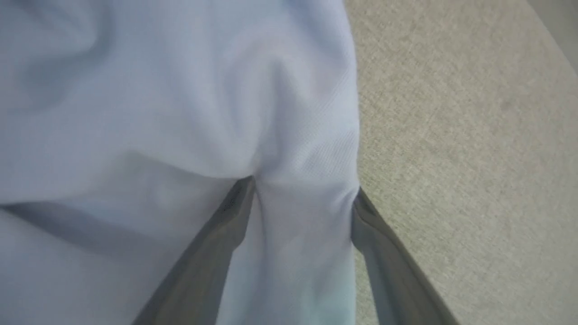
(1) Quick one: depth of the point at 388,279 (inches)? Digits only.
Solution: 2.5
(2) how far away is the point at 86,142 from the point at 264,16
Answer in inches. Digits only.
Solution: 3.0
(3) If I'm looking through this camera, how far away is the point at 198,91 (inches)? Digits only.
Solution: 3.1
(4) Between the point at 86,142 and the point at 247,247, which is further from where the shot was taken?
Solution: point at 247,247
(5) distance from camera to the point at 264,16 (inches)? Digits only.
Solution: 3.2
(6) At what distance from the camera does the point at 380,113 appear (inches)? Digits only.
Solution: 3.9
